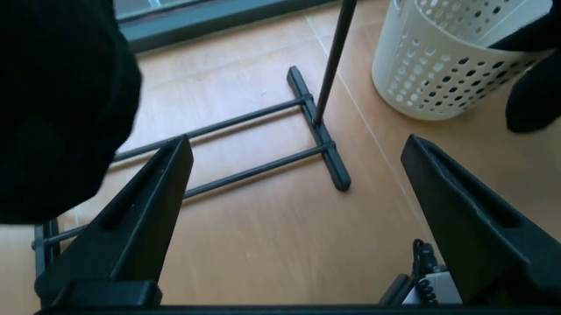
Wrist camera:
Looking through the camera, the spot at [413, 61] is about 26.4in away.
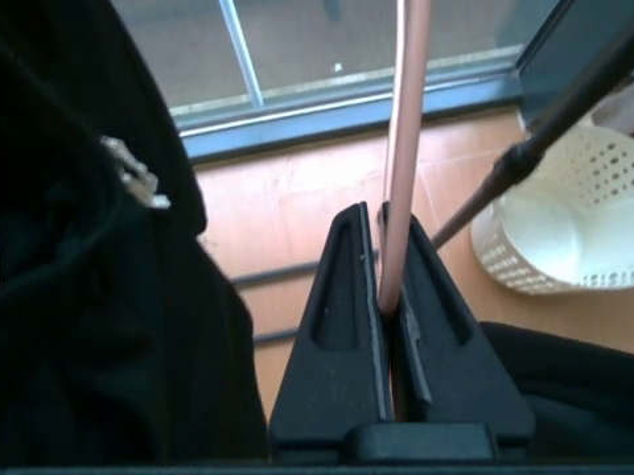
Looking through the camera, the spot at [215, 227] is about 42.5in away.
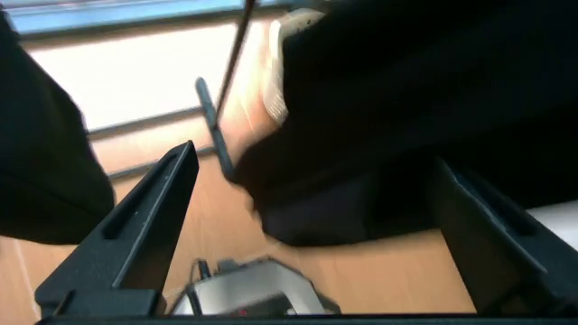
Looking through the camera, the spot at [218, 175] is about 39.4in away.
